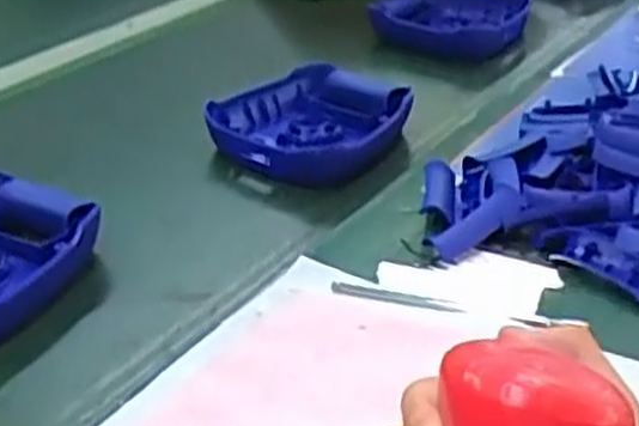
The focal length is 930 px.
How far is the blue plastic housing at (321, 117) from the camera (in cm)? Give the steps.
Opposite edges: (208, 101), (389, 151)
True size: about 17.3 cm
Size in pixels = sqrt((389 - 208)^2 + (151 - 101)^2) = 188 px
Depth = focal length * true size / size in pixels = 930 * 17.3 / 188 = 85.6 cm
